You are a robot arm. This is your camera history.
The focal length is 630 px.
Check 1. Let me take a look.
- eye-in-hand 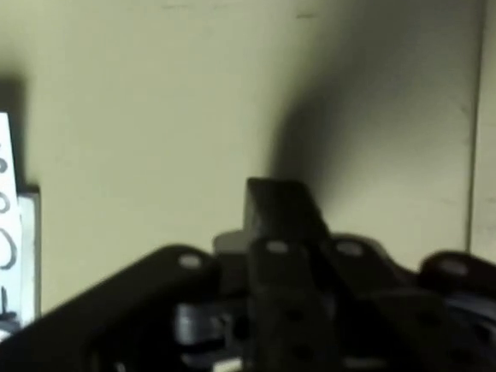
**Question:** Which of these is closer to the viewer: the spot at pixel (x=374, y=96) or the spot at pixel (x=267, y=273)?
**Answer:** The spot at pixel (x=267, y=273) is the nearer one.

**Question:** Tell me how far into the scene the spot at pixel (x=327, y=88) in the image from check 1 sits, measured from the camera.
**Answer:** Maybe 20.6 cm.

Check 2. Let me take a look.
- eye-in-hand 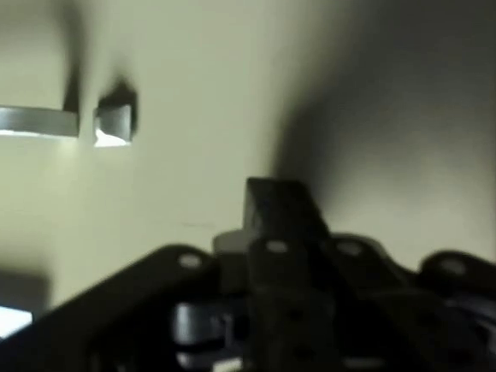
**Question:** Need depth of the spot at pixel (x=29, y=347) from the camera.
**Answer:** 9.2 cm.

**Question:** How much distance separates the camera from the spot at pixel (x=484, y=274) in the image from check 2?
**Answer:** 12.6 cm or so.

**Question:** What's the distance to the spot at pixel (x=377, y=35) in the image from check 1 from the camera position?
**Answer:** It's about 19.8 cm away.

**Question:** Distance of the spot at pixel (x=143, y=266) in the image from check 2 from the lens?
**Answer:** The spot at pixel (x=143, y=266) in the image from check 2 sits about 11.7 cm away.

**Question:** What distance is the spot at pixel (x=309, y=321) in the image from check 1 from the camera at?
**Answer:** It's 9.9 cm away.

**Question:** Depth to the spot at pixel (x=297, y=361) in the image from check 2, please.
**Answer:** Approximately 8.9 cm.

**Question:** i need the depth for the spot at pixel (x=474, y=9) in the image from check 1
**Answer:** It's about 18.8 cm away.

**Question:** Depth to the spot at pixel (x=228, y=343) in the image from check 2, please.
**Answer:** Somewhere near 12.7 cm.

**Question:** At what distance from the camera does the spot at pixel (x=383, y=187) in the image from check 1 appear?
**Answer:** Its depth is about 20.2 cm.

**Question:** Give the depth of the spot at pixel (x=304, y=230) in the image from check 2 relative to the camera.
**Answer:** 14.1 cm.

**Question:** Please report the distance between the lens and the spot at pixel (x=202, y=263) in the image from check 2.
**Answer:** Its depth is about 12.0 cm.

